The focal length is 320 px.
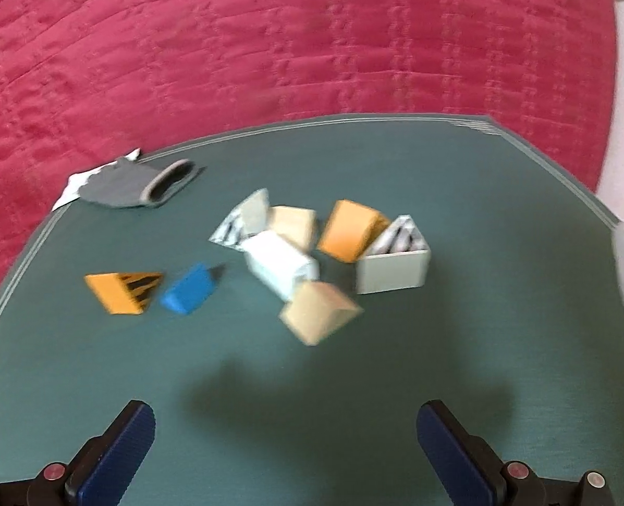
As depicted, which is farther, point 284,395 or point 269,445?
point 284,395

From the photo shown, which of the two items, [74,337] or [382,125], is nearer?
[74,337]

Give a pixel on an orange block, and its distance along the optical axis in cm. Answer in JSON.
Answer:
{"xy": [350, 230], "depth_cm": 22.6}

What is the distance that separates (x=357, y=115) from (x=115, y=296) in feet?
1.508

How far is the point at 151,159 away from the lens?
45.3 cm

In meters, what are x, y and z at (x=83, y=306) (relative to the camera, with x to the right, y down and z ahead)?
(-0.187, 0.037, 0.214)

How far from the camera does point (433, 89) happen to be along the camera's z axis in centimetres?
50.6

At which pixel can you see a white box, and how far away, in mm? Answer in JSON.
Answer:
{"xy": [394, 265], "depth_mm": 187}

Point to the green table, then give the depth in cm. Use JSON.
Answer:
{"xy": [285, 463], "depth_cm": 12.2}

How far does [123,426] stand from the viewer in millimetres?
74

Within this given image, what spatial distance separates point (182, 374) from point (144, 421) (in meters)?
0.080

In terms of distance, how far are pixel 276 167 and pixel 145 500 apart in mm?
334

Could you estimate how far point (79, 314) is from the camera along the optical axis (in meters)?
0.207

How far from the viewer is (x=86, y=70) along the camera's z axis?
0.376 meters

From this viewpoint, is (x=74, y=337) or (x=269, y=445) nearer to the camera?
(x=269, y=445)

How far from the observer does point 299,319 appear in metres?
0.181

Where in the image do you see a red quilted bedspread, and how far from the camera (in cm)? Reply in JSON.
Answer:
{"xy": [260, 37], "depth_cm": 42.2}

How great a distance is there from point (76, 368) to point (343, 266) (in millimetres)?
202

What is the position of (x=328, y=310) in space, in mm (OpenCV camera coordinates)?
(9, 31, 171)

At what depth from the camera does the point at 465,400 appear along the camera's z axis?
0.457ft

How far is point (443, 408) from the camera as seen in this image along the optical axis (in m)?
0.091

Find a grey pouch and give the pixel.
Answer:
(140,183)

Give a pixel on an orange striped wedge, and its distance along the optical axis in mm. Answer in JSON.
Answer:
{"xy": [124, 291], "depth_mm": 184}
